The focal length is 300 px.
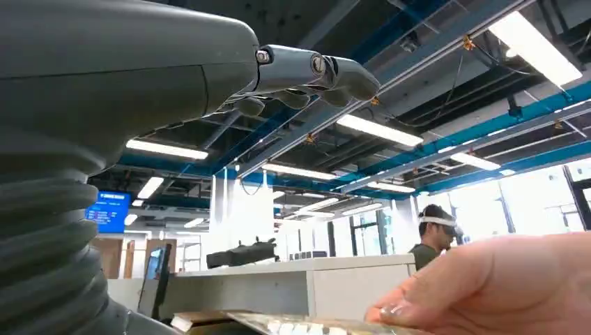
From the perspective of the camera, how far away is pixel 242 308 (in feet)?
3.344

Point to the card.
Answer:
[306, 324]

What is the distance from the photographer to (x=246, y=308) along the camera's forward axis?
39.32 inches
